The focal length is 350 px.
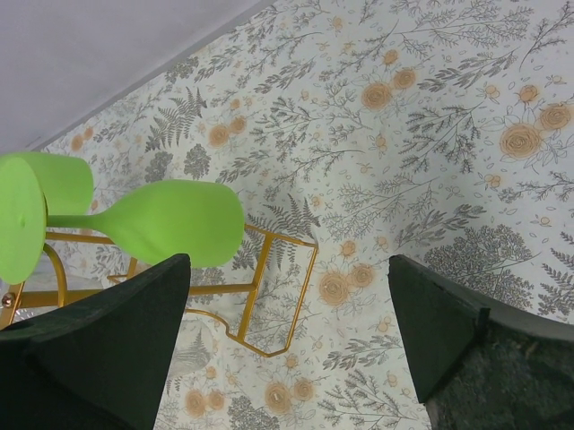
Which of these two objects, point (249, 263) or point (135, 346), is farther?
point (249, 263)

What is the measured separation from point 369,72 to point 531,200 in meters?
0.260

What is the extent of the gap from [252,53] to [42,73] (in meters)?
0.401

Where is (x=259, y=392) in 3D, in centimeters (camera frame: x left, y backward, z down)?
(4.3, -49.4, 24.6)

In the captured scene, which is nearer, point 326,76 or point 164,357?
point 164,357

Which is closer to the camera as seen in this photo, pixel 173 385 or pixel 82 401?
pixel 82 401

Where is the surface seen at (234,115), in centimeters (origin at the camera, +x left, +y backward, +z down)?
(9.2, -57.8, -17.2)

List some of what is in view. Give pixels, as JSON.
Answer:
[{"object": "green glass", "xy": [169, 224]}]

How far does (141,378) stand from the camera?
0.334 ft

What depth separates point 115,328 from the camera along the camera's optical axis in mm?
87

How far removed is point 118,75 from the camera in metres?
0.690

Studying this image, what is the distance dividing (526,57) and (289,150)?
312 mm

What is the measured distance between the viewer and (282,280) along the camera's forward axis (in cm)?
50.0

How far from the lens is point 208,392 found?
1.743ft

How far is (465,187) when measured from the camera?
412 millimetres

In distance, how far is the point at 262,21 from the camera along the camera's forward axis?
57.8cm

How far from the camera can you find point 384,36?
481mm

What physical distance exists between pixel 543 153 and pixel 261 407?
1.564 feet
